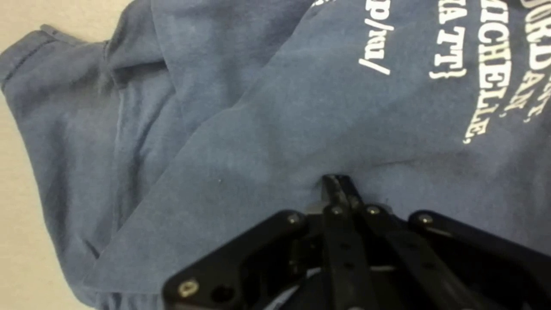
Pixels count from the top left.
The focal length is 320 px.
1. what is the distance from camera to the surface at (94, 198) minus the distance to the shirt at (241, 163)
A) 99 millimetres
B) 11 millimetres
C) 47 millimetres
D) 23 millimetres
C
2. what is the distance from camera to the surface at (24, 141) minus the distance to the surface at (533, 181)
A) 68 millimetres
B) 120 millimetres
A
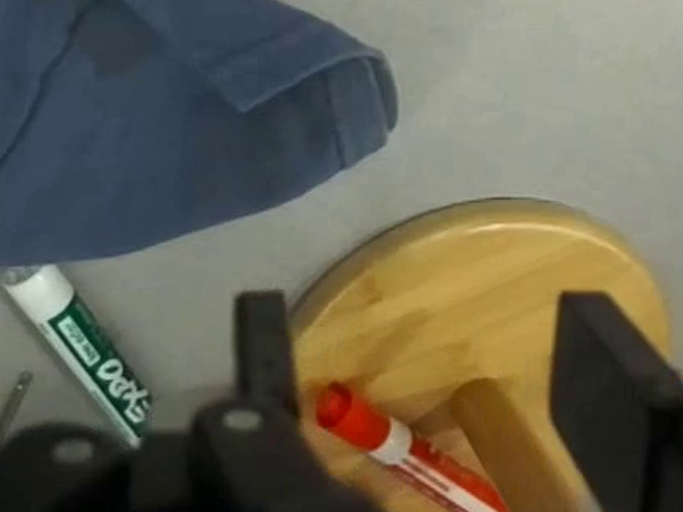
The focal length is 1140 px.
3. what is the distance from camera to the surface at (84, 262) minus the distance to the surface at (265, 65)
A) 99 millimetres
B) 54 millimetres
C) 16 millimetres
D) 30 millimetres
A
